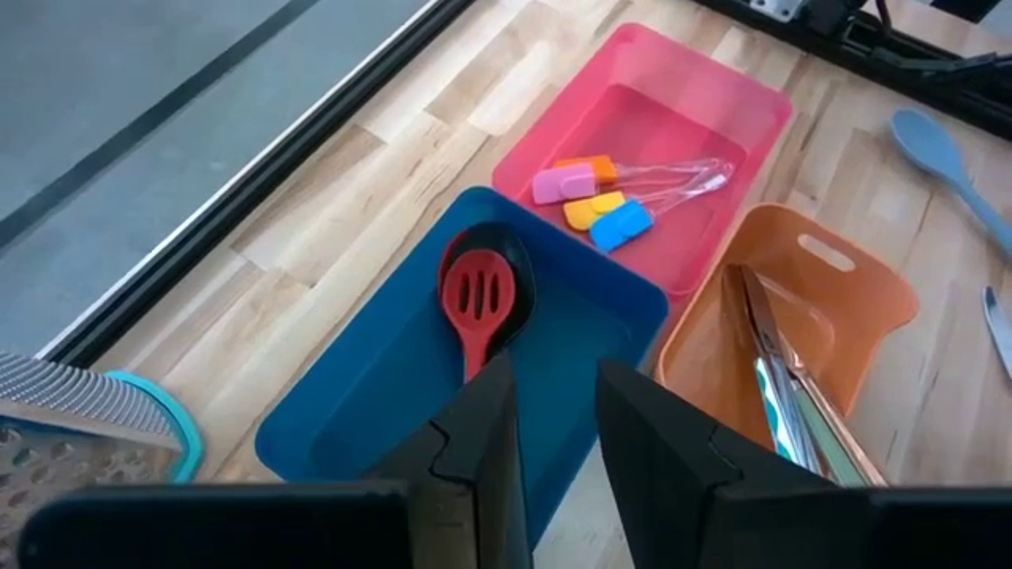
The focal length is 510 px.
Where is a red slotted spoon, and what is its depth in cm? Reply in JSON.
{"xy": [479, 285], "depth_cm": 41.6}
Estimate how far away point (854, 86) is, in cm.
58.4
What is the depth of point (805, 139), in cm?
54.5
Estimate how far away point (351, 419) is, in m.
0.394
